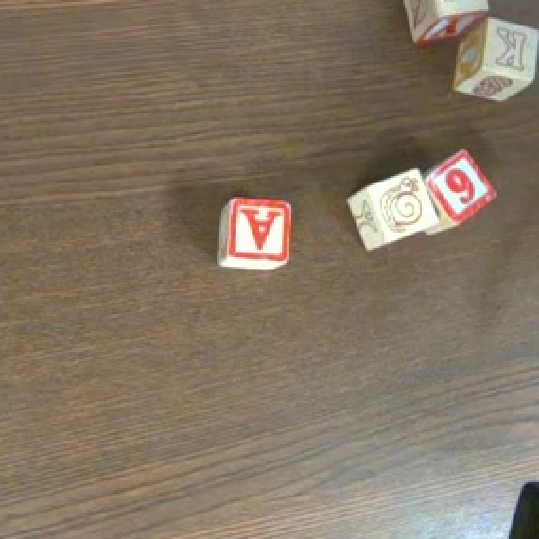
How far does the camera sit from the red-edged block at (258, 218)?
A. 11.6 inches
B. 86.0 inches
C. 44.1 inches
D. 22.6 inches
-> A.
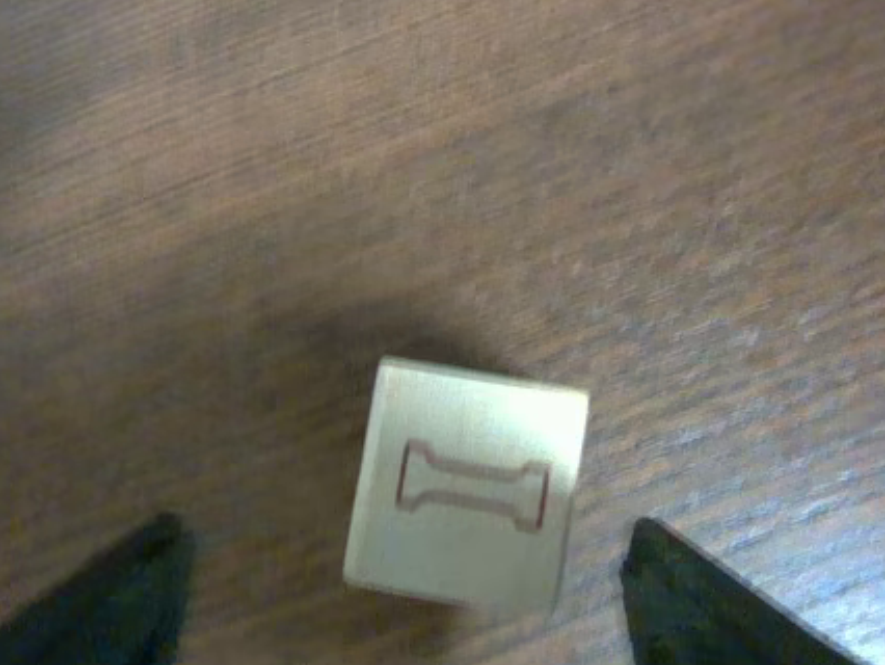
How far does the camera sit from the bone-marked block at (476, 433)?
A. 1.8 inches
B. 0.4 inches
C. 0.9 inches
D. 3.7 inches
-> D.
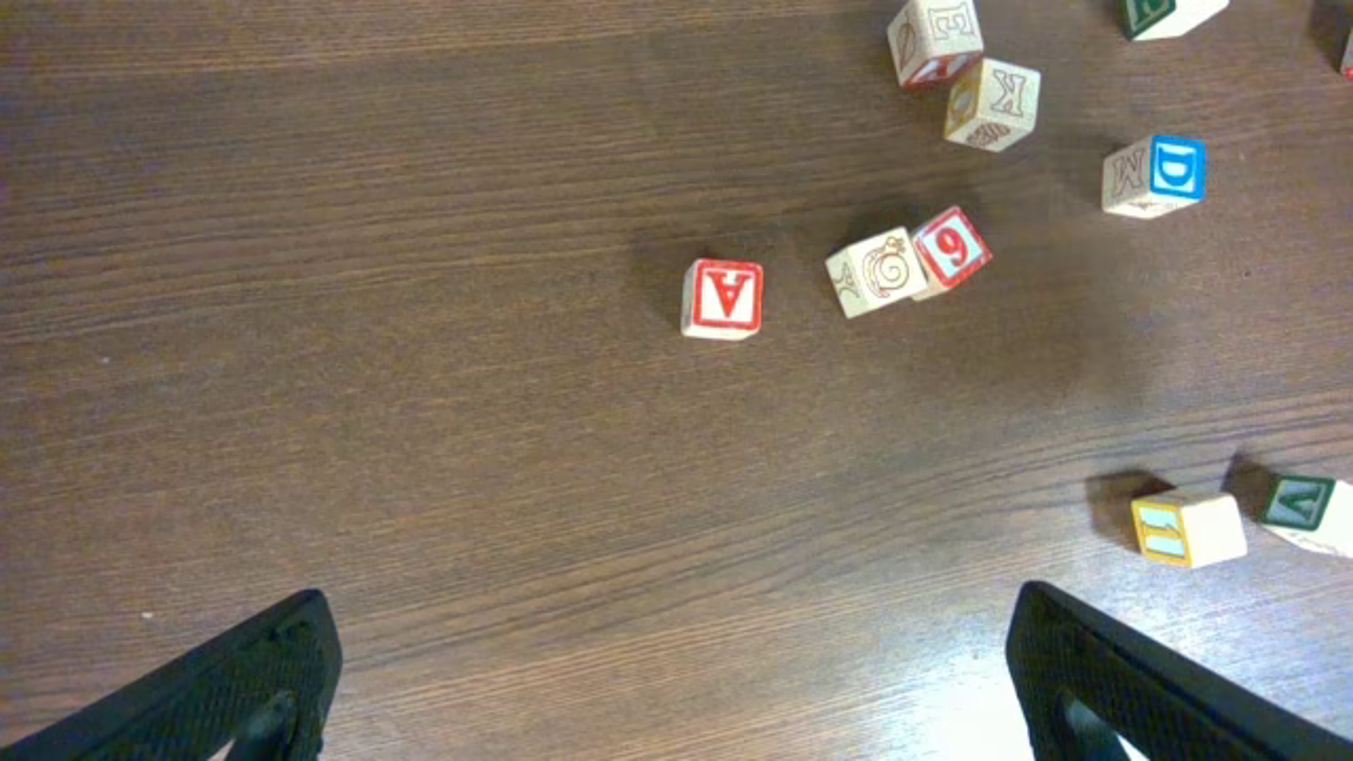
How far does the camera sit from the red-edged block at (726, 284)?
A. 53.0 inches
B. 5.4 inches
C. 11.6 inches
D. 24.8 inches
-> C.
